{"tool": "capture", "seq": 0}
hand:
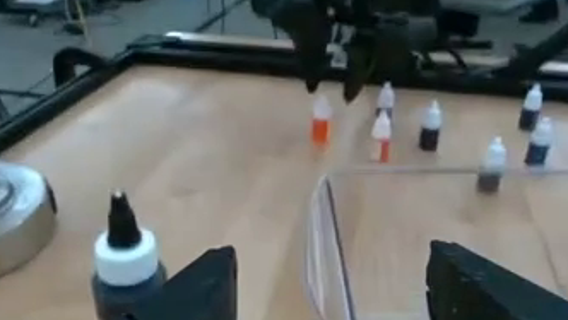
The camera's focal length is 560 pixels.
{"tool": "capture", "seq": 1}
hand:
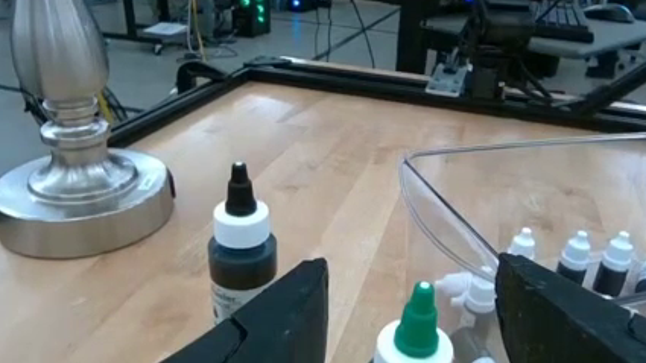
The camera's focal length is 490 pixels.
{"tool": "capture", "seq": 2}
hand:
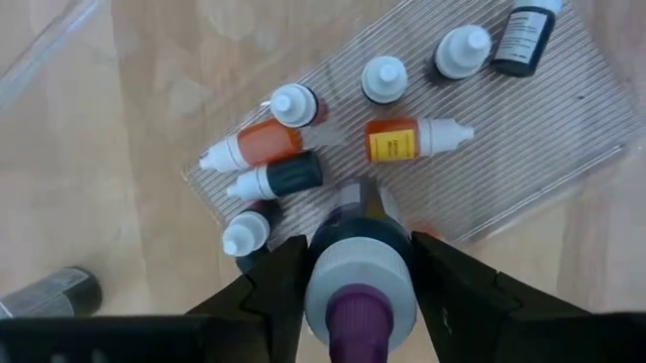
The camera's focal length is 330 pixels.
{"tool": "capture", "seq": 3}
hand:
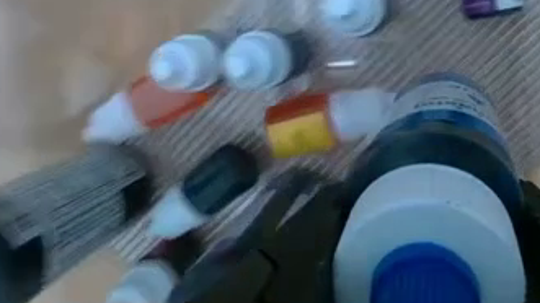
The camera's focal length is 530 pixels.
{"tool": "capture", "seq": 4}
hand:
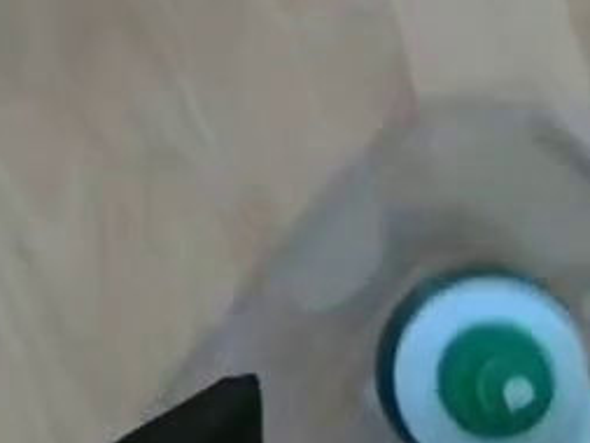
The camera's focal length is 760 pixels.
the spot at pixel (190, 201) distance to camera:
209 mm
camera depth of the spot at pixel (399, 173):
201 mm
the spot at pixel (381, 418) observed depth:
194 mm
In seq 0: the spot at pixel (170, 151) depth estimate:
545 mm
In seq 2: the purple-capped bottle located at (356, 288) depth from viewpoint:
78 mm
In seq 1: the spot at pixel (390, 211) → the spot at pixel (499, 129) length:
282 mm
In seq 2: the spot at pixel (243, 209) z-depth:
166 mm
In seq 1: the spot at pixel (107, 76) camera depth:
365 mm
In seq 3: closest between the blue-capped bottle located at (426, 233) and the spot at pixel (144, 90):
the blue-capped bottle located at (426, 233)
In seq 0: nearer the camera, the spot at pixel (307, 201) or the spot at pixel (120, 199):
the spot at pixel (120, 199)
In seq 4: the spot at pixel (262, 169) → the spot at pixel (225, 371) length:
55 mm
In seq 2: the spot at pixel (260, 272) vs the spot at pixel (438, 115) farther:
the spot at pixel (438, 115)
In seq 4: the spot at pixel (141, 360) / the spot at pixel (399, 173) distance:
85 mm
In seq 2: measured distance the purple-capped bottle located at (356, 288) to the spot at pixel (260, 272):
23 mm
